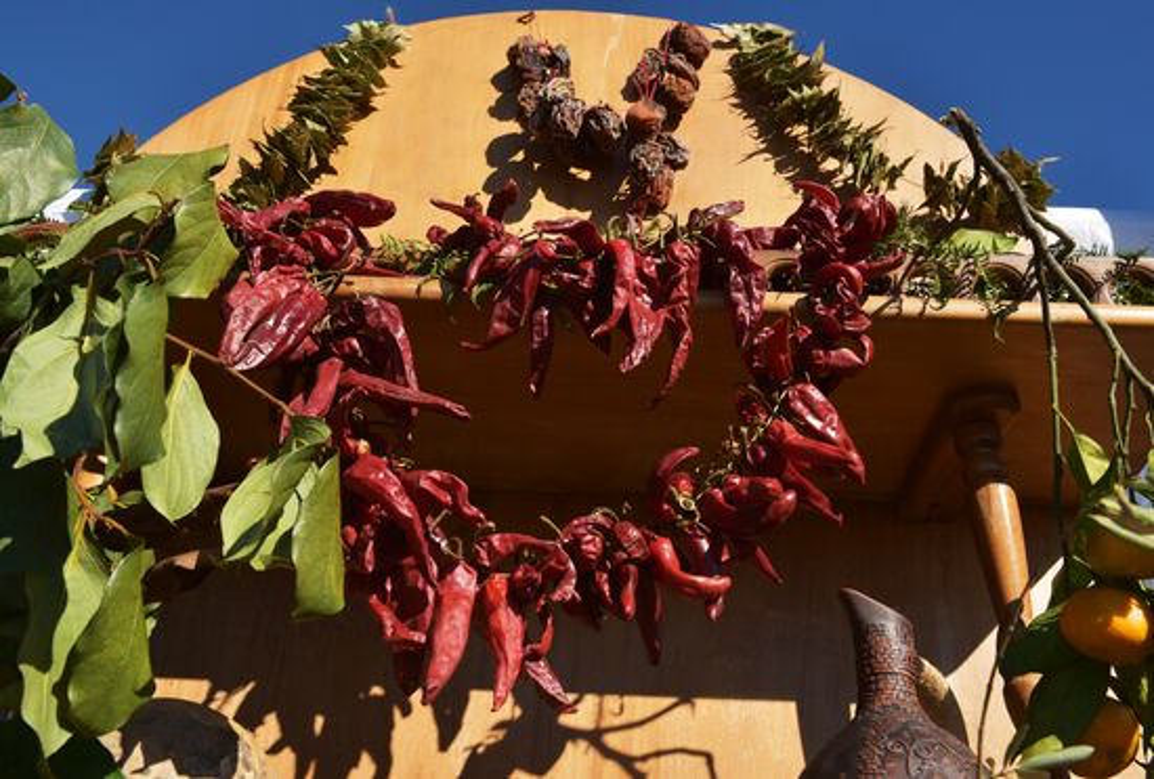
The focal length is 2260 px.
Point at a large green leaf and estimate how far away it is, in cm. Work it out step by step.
Pixel: (57, 635)
Edge pixels: (45, 754), (80, 532)
Size in pixels = sqrt((80 - 45)^2 + (754 - 532)^2) = 225 px
Actual size: about 15.0 cm
Depth = focal length * actual size / size in pixels = 2260 * 15.0 / 225 = 150.7 cm
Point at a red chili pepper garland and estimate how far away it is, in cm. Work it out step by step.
Pixel: (599, 295)
Edge pixels: (233, 364), (869, 358)
Size in pixels = sqrt((869 - 233)^2 + (364 - 358)^2) = 636 px
Actual size: about 51.9 cm
Depth = focal length * actual size / size in pixels = 2260 * 51.9 / 636 = 184.4 cm
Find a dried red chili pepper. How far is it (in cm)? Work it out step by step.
Pixel: (450, 628)
Edge pixels: (429, 704), (464, 563)
Size in pixels = sqrt((464 - 429)^2 + (704 - 563)^2) = 145 px
Actual size: about 11.3 cm
Depth = focal length * actual size / size in pixels = 2260 * 11.3 / 145 = 176.1 cm
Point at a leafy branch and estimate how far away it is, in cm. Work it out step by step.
Pixel: (319, 116)
Edge pixels: (250, 204), (393, 24)
Size in pixels = sqrt((393 - 250)^2 + (204 - 24)^2) = 230 px
Actual size: about 23.9 cm
Depth = focal length * actual size / size in pixels = 2260 * 23.9 / 230 = 234.8 cm
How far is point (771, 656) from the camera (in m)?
2.12
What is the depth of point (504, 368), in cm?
200.0
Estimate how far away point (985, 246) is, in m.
1.95
